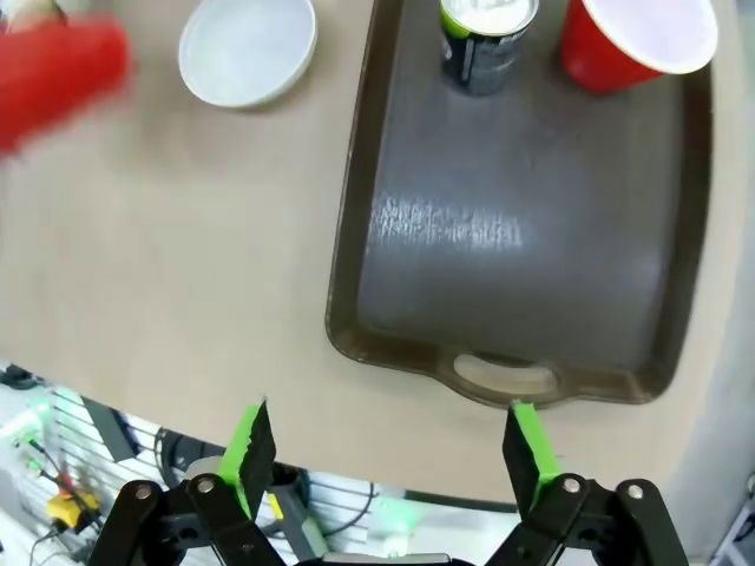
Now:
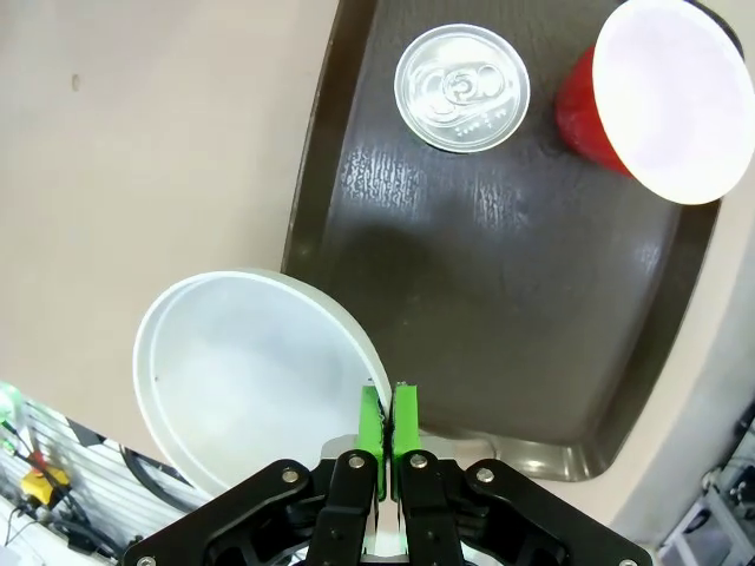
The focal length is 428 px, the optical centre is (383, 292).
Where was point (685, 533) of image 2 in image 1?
[736, 541]
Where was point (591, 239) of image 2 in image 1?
[613, 156]
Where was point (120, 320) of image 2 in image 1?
[172, 281]
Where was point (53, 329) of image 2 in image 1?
[98, 305]
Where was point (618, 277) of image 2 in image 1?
[643, 190]
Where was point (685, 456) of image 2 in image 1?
[728, 461]
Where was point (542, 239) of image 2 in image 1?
[570, 158]
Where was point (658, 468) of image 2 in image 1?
[702, 476]
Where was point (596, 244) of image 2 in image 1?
[618, 160]
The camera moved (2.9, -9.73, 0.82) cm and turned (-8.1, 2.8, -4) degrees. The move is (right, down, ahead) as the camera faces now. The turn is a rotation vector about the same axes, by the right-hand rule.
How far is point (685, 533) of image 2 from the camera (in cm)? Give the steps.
Match in image 1: (736, 541)
Lens distortion: too large to triangulate
Depth by eye ≈ 155.4 cm
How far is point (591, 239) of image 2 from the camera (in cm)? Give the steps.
Match in image 1: (613, 156)
Lens distortion: too large to triangulate
Depth by eye ≈ 27.2 cm
